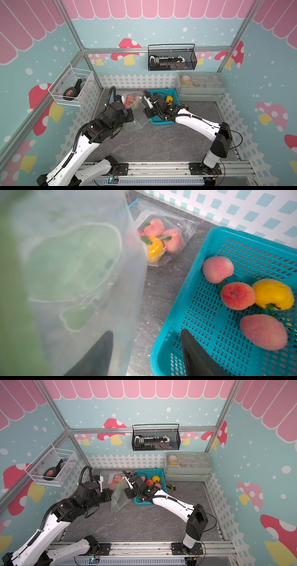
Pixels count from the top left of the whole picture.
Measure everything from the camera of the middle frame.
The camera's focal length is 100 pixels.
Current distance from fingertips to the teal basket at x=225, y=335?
That's about 290 mm.
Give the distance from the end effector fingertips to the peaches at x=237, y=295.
272 mm, roughly.
